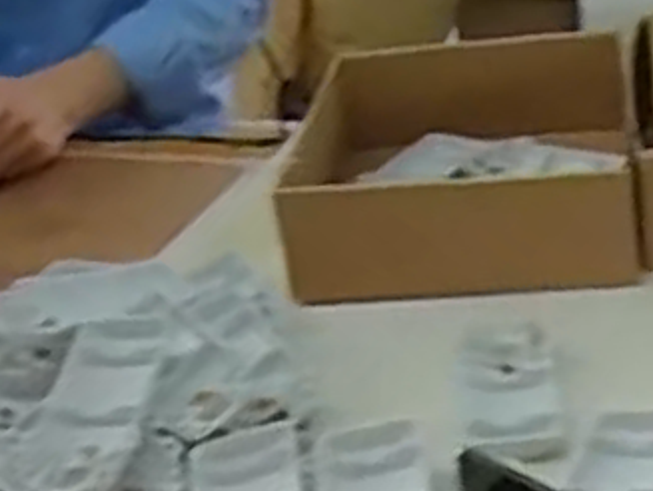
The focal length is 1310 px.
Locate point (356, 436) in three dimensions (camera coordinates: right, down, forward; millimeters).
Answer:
(13, 82, 576)

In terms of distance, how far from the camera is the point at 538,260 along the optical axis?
684mm

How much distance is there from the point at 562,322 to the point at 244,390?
0.529 ft

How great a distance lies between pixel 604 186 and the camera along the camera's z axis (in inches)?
26.28

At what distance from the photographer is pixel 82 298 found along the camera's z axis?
650mm

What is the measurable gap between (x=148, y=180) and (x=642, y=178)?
0.390 m

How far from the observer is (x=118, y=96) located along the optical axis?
3.435ft

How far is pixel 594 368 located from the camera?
0.613 m

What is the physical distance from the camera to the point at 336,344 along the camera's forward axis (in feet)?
2.129

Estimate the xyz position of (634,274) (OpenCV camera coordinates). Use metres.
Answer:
(0.163, 0.016, 0.686)

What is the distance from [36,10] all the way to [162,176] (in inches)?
13.85

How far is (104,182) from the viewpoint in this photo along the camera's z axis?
3.058 feet

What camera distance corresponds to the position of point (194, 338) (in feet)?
2.024

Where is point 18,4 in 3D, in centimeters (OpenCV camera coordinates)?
(-27.1, -21.4, 119.2)

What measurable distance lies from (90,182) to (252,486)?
0.417 metres

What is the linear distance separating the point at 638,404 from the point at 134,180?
1.503ft

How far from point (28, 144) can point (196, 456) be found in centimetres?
43.5

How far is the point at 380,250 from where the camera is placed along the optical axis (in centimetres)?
68.5
